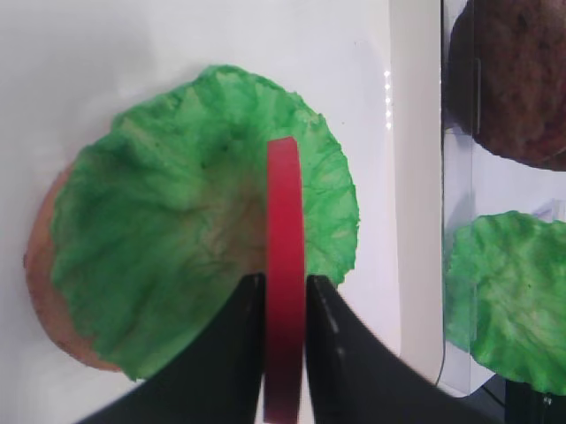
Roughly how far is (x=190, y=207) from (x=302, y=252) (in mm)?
57

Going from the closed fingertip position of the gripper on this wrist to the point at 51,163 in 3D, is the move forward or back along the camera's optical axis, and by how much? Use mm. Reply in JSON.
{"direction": "forward", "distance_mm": 22}

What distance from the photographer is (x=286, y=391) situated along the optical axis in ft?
0.292

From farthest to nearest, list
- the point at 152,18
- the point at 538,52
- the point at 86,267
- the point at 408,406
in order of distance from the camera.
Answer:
the point at 538,52, the point at 152,18, the point at 86,267, the point at 408,406

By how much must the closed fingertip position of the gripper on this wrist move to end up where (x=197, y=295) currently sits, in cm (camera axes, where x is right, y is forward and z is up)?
(-2.7, 0.9, -0.3)

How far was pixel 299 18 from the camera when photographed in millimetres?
186

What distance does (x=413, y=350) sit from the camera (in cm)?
26.8

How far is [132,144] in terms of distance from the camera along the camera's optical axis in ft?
0.417

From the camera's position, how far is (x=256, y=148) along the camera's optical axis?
5.68 inches

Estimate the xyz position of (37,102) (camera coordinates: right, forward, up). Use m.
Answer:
(-0.077, 0.137, 0.028)

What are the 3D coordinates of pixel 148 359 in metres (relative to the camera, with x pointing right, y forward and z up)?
(-0.040, 0.129, -0.050)

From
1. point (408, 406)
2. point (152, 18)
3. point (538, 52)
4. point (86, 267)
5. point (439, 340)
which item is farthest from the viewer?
point (439, 340)

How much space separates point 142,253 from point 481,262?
216 mm

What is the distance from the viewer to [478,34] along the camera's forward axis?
0.208 m

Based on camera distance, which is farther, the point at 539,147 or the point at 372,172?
the point at 372,172

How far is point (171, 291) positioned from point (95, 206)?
3.3 cm

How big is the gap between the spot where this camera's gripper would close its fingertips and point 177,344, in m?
0.037

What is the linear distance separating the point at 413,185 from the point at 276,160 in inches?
6.08

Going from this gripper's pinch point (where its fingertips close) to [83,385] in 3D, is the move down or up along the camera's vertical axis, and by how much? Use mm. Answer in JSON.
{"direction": "down", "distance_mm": 44}

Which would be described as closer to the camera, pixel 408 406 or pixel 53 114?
pixel 408 406

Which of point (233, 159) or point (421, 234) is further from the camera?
point (421, 234)

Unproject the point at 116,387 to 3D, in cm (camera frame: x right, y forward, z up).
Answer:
(-6.5, 16.9, -7.6)

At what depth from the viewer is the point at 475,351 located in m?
0.289

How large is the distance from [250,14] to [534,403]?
0.421 metres

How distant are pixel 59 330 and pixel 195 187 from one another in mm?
67

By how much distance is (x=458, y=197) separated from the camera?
0.251 m

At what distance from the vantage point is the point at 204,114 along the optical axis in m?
0.139
